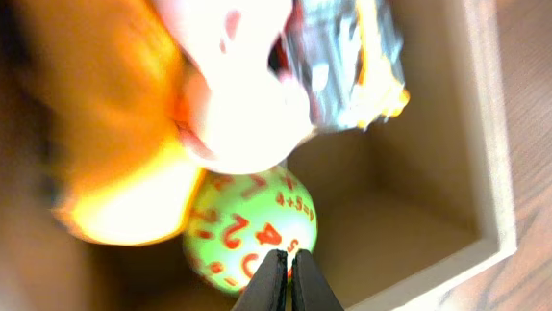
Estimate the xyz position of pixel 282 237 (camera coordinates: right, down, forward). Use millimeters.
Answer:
(3, 39, 148)

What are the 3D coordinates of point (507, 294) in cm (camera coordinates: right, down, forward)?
(22.5, 13.5, 29.4)

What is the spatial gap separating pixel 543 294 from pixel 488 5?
0.289 meters

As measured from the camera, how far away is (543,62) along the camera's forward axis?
0.869ft

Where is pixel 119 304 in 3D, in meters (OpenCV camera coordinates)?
(-0.094, 0.090, 0.190)

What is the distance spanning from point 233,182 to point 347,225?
92 mm

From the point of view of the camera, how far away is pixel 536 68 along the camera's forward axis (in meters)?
0.264

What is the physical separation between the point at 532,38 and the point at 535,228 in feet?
0.577

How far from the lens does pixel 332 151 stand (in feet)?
0.712

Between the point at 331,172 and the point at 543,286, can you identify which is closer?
the point at 331,172

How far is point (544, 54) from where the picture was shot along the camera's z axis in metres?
0.264

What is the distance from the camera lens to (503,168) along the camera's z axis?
26.9 centimetres

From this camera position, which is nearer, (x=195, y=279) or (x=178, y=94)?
(x=178, y=94)

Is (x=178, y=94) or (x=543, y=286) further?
(x=543, y=286)

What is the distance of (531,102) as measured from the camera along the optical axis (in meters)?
0.267

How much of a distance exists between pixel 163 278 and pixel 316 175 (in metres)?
0.122

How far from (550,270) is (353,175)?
257 mm

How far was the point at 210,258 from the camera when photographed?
0.148m

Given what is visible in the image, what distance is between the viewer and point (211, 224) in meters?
0.147

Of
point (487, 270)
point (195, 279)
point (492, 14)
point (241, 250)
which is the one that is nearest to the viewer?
point (241, 250)

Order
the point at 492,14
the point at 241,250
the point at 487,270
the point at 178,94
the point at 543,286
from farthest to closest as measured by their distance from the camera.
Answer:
the point at 543,286 → the point at 487,270 → the point at 492,14 → the point at 241,250 → the point at 178,94

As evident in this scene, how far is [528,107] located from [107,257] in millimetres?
350

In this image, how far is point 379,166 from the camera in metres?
0.223
